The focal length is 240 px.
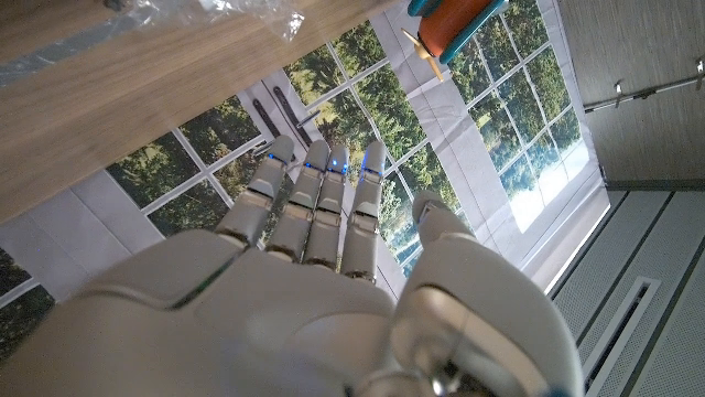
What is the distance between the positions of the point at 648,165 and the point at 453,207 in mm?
1892

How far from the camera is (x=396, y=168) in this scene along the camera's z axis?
0.580m

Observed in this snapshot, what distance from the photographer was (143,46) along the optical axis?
0.718 ft

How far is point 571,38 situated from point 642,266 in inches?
51.38

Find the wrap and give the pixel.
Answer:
[220, 13]

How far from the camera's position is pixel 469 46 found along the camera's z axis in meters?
0.650

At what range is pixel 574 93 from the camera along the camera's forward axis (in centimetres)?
80.2

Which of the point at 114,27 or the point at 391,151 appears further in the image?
the point at 391,151

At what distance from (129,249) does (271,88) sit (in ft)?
1.160

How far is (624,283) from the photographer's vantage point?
1.370 m

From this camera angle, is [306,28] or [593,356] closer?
[306,28]

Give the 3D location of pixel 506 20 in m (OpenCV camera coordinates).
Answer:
(0.420, -0.485, 0.690)

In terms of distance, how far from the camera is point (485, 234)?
0.691m

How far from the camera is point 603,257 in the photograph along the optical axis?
4.941 ft

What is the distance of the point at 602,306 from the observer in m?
1.349

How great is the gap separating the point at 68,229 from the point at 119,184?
0.088 m

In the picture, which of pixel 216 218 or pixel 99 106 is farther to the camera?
pixel 216 218

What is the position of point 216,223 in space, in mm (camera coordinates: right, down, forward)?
(-258, 28, 450)
